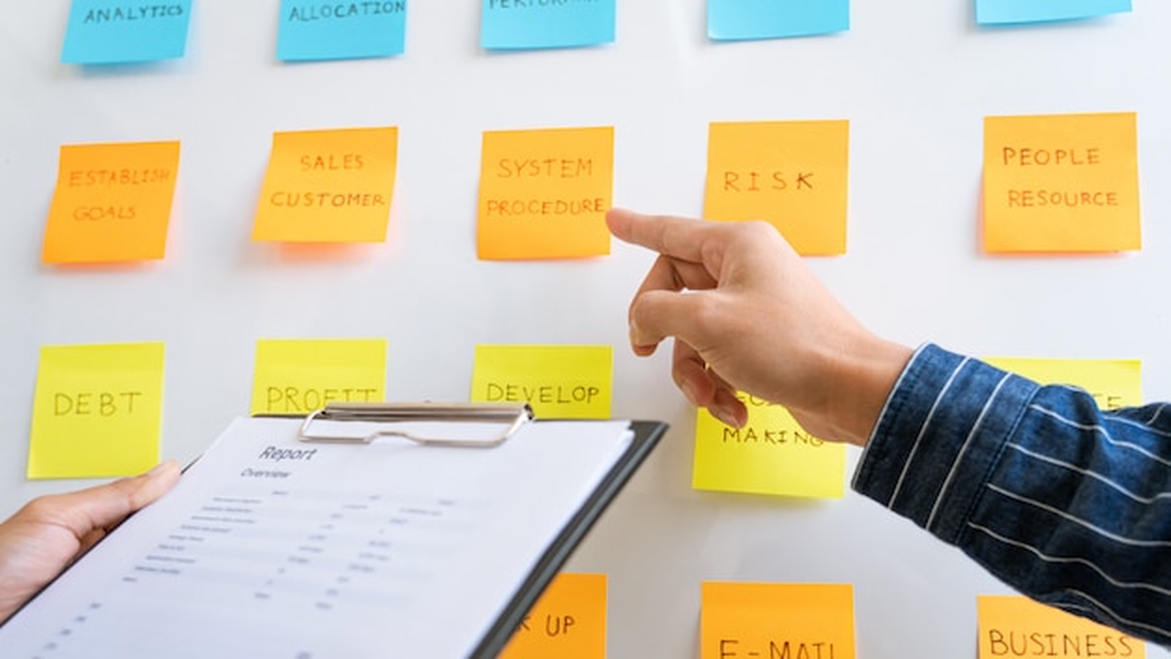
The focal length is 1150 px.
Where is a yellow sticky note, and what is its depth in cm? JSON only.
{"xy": [1061, 184], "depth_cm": 57.0}
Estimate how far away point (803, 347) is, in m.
0.498
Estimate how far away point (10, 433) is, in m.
0.647
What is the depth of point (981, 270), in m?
0.571
